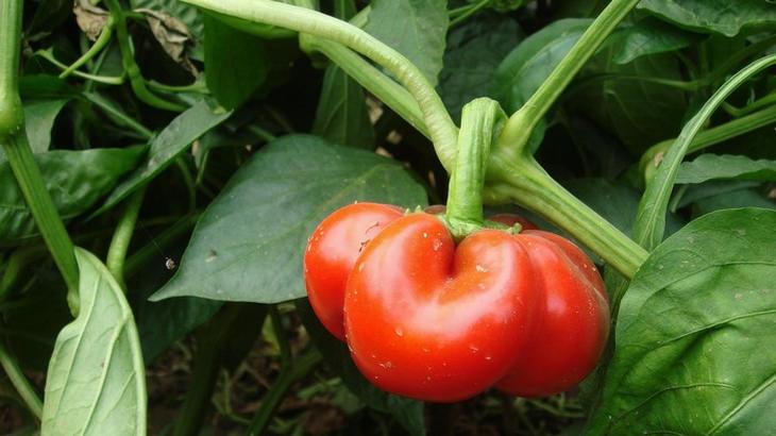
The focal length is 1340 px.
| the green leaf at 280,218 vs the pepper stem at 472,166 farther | the green leaf |
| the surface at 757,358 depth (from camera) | 33.9 centimetres |
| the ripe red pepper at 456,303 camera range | 33.6 centimetres |
